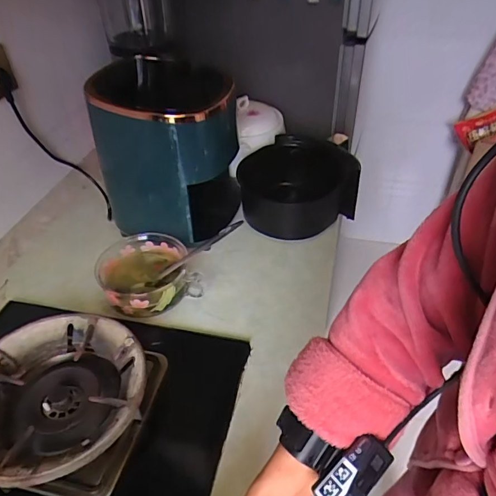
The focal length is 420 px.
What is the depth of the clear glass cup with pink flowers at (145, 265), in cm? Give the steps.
Endpoints: (101, 288), (189, 250)
True span ≈ 16.4 cm
Span in the image = √((189 − 101)² + (288 − 250)²) = 96 px
Depth = focal length × true span / span in the image = 420 × 16.4 / 96 = 71.7 cm
